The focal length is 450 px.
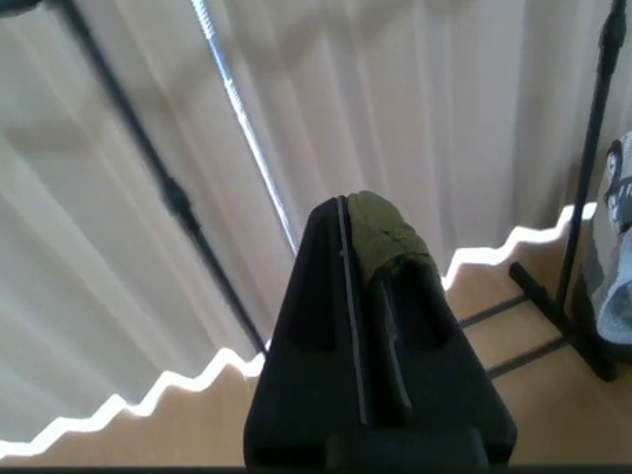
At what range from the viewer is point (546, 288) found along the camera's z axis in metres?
1.26

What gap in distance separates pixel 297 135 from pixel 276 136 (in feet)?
0.18

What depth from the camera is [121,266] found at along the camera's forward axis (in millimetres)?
1013

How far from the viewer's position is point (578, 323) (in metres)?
1.15

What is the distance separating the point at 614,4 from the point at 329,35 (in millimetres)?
438

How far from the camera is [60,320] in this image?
1074 millimetres

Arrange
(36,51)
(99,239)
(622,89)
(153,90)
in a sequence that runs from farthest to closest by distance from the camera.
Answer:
1. (622,89)
2. (99,239)
3. (153,90)
4. (36,51)

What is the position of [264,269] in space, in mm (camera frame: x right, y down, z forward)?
(-137, 82, 1170)

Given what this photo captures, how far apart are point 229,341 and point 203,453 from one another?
0.30m

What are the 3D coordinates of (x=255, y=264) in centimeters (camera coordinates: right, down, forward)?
(-15.7, 6.7, 115.7)

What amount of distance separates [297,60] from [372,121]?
223 millimetres

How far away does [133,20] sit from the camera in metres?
0.73

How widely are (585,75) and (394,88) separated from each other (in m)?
0.48

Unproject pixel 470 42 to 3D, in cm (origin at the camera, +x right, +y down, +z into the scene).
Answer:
(31.1, -39.6, 91.7)

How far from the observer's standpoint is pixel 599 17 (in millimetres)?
966

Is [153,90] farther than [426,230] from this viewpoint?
No

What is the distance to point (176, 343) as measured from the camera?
1234 millimetres

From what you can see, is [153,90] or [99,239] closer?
[153,90]

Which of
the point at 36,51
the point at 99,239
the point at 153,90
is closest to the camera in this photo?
the point at 36,51

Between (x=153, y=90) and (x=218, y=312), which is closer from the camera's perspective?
(x=153, y=90)

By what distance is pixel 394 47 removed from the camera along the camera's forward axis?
86.9 centimetres

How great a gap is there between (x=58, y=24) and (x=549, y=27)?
90.5 cm

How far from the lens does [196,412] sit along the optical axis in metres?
1.29
